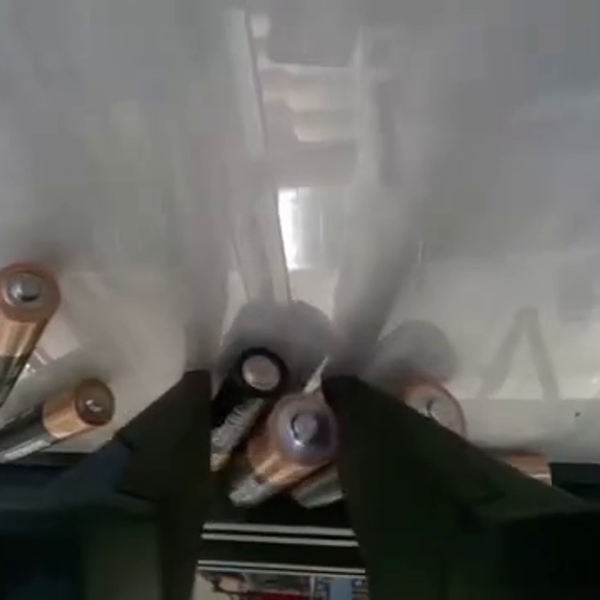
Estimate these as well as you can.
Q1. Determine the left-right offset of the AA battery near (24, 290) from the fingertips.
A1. About 4.2 cm left, I think.

